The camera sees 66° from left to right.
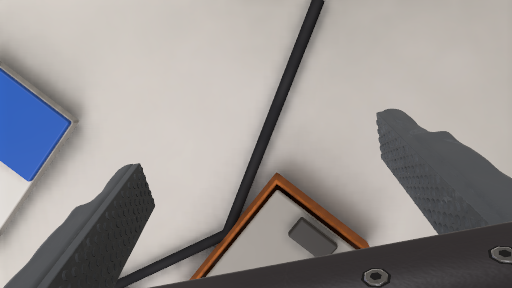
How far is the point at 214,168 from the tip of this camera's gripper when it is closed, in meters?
0.159

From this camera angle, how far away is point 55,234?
0.133 m

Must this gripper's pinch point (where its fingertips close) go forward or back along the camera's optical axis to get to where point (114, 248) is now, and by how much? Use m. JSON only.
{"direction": "back", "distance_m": 0.041}

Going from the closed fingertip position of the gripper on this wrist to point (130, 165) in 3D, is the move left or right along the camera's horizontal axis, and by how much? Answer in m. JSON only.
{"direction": "left", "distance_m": 0.060}

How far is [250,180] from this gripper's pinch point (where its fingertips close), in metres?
0.148

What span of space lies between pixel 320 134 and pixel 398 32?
102 millimetres

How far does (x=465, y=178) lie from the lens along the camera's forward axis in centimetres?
10.7

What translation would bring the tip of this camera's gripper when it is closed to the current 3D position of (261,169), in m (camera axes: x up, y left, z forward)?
(-0.014, -0.003, 0.152)

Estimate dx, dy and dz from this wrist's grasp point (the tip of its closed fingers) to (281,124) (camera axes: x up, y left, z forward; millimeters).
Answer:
(24, -19, 145)

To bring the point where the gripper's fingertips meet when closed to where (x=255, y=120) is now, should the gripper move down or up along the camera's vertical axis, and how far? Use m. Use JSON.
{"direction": "up", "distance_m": 0.028}

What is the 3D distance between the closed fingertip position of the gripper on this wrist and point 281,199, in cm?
12.6

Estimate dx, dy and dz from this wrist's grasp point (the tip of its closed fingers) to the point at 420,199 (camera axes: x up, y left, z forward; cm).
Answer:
(-1.1, -5.5, -5.0)

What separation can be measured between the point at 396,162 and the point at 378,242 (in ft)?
0.673

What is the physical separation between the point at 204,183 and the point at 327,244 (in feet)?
0.380

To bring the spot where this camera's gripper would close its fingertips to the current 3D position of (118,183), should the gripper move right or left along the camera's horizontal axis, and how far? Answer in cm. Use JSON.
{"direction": "left", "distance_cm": 6.0}

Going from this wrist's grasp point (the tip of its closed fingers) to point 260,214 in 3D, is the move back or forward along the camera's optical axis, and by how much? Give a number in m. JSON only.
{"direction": "forward", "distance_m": 0.122}

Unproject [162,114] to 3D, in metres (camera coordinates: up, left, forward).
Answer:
(0.025, 0.080, 0.335)

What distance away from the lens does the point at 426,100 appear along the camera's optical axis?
32.1 centimetres

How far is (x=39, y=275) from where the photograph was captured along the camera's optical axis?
0.361 ft

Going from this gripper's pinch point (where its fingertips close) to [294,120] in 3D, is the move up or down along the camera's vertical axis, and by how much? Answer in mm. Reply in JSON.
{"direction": "up", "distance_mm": 28}
